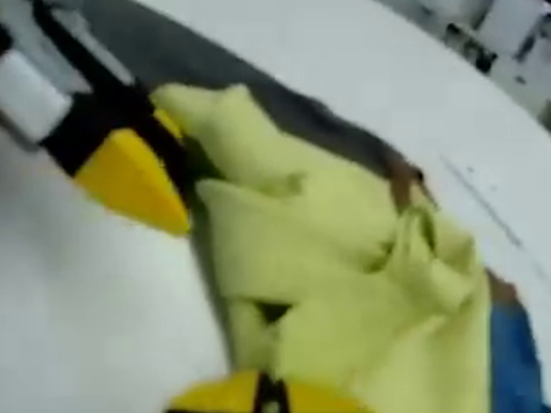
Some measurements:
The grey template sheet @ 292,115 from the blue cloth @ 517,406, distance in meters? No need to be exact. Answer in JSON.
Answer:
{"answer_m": 0.27}
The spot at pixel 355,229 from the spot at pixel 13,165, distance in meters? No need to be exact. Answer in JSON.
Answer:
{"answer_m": 0.19}
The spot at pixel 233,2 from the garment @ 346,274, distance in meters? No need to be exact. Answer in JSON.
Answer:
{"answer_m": 0.49}
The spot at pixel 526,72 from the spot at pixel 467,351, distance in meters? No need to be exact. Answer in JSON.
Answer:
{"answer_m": 2.26}
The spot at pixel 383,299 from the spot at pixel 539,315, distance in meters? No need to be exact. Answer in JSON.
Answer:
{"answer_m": 0.19}
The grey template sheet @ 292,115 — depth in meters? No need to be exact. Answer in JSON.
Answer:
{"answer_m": 0.30}
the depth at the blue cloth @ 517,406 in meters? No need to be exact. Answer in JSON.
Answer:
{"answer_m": 0.17}
